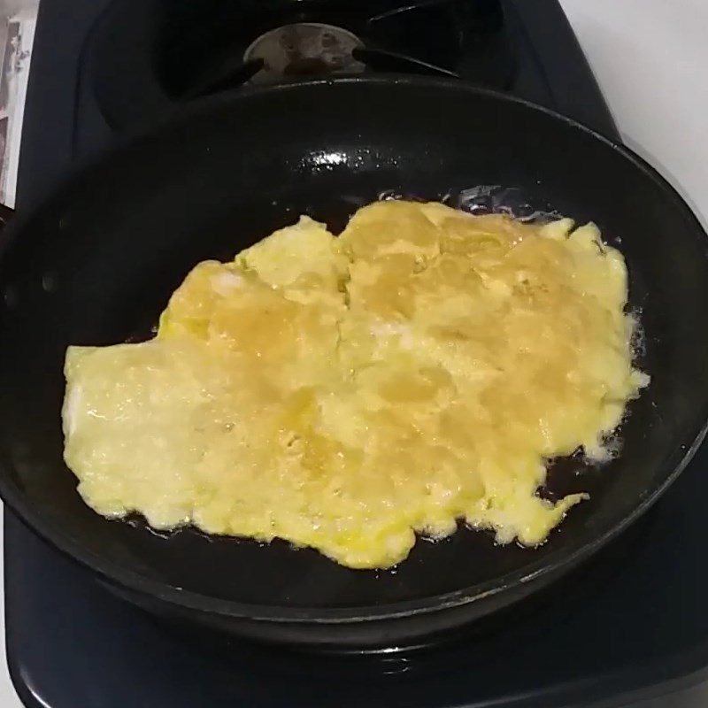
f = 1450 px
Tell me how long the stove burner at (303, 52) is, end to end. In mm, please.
63 millimeters
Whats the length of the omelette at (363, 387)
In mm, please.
244 millimeters
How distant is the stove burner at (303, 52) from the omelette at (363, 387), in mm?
229 millimeters
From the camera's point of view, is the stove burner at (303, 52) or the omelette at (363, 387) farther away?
the stove burner
